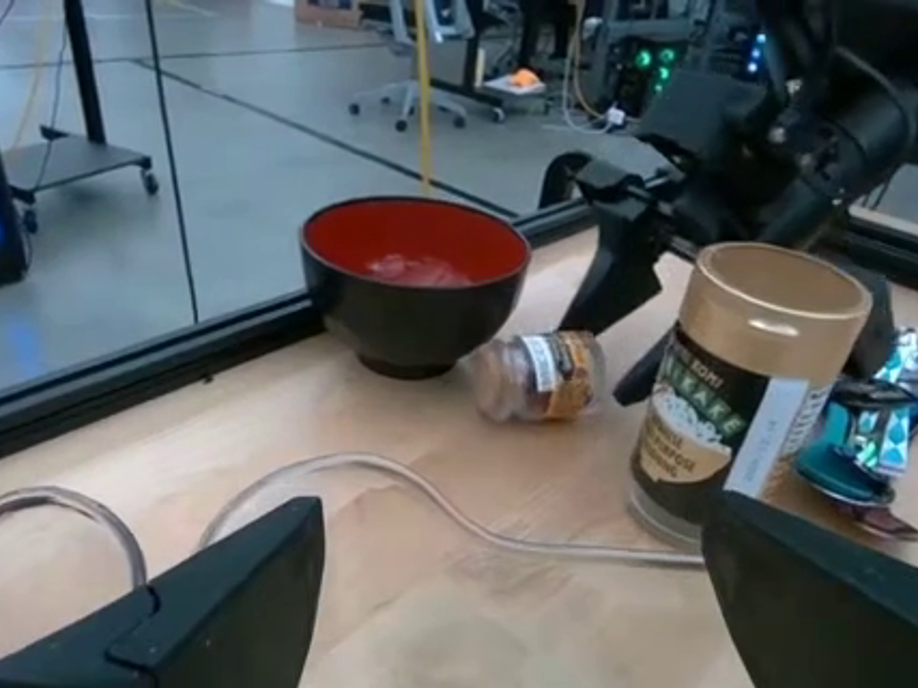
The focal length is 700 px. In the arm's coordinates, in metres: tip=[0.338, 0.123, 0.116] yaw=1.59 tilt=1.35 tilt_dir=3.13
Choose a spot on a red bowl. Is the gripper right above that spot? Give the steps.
Red bowl: at (418, 261)
Going straight down, the gripper lands: below the picture
Gap right in the picture ≈ -0.016 m
Gap up in the picture ≈ 0.276 m
Picture right, in the arm's axes = (cos(yaw), sin(yaw)) = (cos(1.59), sin(1.59)) = (-0.019, 1.000)
Picture up, in the arm's axes = (-sin(yaw), cos(yaw)) = (-1.000, -0.019)
Move = gap right × picture right + gap up × picture up = -0.016 × (-0.019, 1.000) + 0.276 × (-1.000, -0.019) = (-0.276, -0.021) m
Target = tip + move = (0.338, 0.123) + (-0.276, -0.021) = (0.062, 0.102) m
Distance to move = √((-0.276)² + (-0.021)²) = 0.277 m
Lined up (within 0.02 m)? 0.277 ≥ 0.02, so no
